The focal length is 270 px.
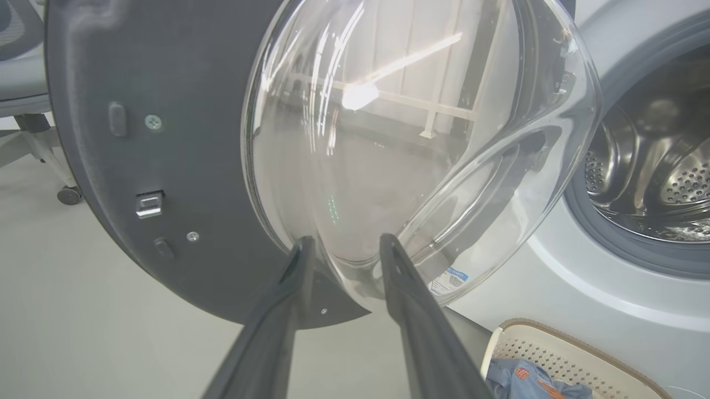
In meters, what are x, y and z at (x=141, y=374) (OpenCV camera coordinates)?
(-0.386, 0.287, 0.473)

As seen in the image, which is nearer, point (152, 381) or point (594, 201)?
point (594, 201)

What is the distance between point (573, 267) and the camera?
1.452ft

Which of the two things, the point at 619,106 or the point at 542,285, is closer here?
the point at 619,106

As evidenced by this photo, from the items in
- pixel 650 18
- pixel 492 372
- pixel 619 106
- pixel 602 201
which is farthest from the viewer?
pixel 492 372

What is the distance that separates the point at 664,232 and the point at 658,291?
0.290ft

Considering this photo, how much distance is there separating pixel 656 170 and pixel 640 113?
0.086 metres

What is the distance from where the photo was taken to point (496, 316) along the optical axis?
1.836 ft

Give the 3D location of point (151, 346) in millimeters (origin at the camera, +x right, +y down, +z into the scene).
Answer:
(-395, 255, 512)

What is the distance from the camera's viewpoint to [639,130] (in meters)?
0.342

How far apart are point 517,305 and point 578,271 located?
0.405 ft

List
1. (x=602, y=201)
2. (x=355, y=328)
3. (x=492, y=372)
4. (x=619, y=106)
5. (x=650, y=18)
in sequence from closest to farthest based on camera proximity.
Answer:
1. (x=650, y=18)
2. (x=619, y=106)
3. (x=602, y=201)
4. (x=492, y=372)
5. (x=355, y=328)

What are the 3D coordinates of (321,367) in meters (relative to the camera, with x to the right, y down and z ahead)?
(-0.066, 0.294, 0.523)

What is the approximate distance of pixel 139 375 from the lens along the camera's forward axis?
1.546ft

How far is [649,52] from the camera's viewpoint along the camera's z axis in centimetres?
29.1

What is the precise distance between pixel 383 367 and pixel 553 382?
29.5 centimetres

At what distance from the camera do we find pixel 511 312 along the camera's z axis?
53.2 centimetres

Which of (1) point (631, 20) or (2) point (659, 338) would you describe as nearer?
(1) point (631, 20)

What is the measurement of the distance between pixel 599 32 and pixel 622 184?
20.8 cm

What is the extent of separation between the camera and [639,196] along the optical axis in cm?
37.5

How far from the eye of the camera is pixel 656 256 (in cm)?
37.0

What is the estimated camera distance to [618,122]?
34.2 centimetres

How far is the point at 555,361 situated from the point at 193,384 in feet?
2.110
